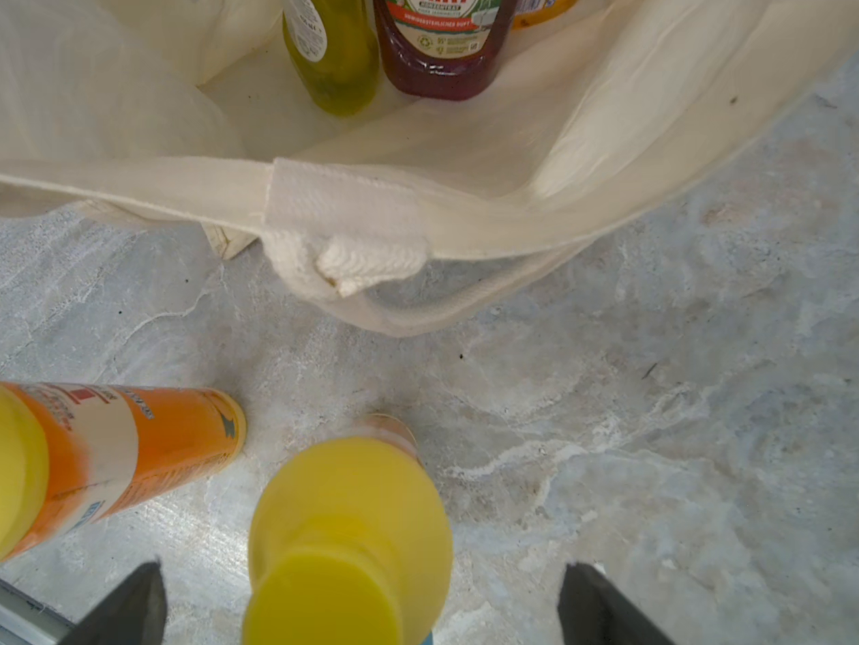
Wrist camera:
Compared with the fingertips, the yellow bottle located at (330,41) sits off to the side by 2.8 centimeters left.
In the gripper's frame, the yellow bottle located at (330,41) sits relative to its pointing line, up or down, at 10.9 centimeters up.
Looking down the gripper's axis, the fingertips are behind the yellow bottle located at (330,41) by 26.0 centimeters.
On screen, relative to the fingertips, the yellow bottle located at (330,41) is higher.
